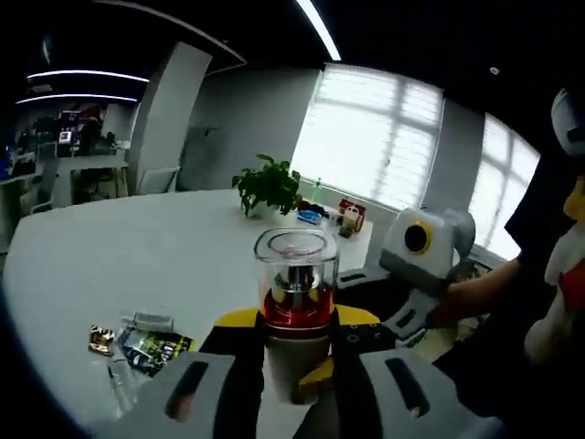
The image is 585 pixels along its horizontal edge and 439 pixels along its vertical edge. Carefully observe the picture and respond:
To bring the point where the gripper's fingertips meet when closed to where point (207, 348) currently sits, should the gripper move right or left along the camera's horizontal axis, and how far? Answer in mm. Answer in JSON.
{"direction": "left", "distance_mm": 36}

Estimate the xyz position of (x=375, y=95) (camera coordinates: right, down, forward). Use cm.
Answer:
(101.8, -159.6, 196.5)

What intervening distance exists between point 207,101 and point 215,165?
4.555 feet

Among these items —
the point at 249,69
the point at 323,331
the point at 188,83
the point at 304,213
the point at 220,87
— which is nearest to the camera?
the point at 323,331

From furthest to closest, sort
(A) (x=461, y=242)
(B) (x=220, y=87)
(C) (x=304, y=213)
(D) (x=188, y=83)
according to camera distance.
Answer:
(B) (x=220, y=87) > (D) (x=188, y=83) > (C) (x=304, y=213) > (A) (x=461, y=242)

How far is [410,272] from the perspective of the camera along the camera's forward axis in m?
0.147

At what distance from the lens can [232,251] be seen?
0.651 meters

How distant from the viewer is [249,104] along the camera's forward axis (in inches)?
104.02

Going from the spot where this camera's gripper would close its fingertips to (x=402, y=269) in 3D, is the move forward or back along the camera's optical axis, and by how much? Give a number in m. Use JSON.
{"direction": "forward", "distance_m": 0.032}

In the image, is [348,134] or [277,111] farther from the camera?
[277,111]

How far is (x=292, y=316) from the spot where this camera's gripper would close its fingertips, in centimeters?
4.0

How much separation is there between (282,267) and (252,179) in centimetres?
94.2

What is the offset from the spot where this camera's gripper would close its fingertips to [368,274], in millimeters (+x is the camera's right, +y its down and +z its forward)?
(72, 2, 46)

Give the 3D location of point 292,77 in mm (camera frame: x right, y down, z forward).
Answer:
(-50, -2135, 2332)

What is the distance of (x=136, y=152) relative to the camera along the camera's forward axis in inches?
74.36

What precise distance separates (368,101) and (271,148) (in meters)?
1.507

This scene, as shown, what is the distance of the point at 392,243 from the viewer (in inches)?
6.50

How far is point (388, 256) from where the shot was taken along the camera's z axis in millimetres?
172

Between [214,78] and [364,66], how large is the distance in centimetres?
284.9

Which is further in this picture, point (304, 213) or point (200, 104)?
point (200, 104)

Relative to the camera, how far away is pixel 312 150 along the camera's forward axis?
243.8 centimetres

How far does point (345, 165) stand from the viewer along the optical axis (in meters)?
2.307

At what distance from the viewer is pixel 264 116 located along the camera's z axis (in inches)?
101.79

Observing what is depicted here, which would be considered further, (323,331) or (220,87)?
(220,87)

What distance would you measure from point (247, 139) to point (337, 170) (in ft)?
4.814

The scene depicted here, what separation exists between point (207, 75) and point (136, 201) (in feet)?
11.986

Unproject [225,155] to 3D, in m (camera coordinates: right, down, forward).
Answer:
(-1.169, -1.062, 2.914)
